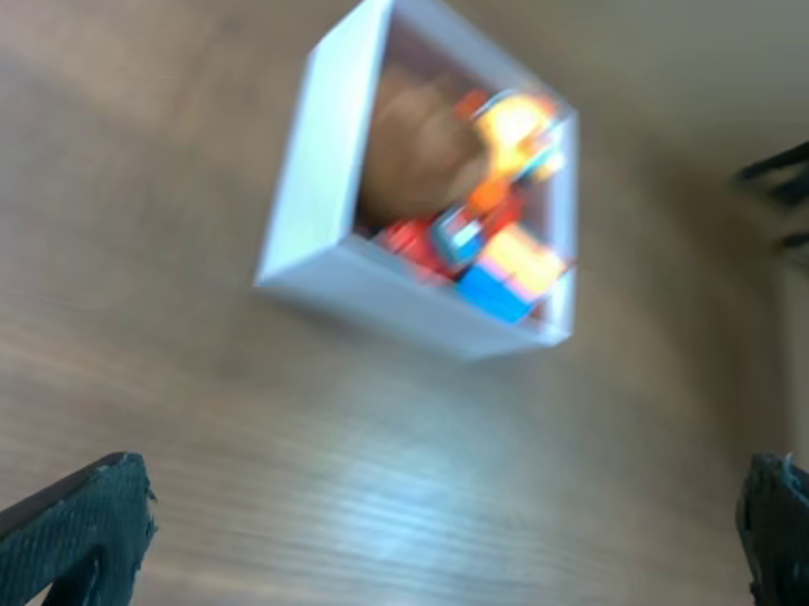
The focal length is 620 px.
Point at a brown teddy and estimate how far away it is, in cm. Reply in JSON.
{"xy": [428, 156], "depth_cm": 37.8}
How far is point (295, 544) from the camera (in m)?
0.353
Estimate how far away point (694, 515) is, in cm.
65.8
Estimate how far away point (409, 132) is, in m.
0.377
